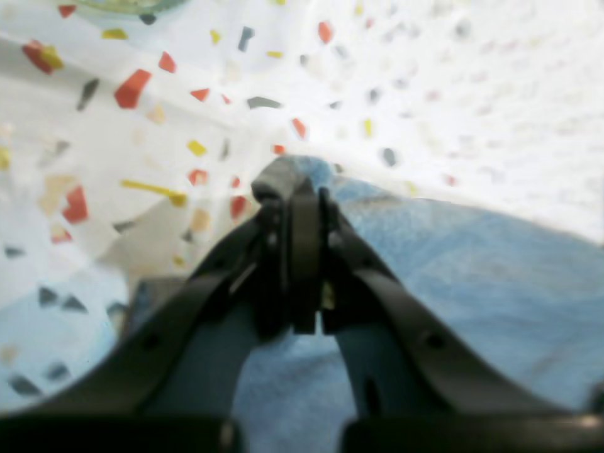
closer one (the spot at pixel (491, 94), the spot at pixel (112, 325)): The spot at pixel (112, 325).
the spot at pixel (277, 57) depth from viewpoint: 19.4 cm.
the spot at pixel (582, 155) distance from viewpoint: 32.8 cm.
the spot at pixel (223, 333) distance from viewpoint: 7.9 cm.
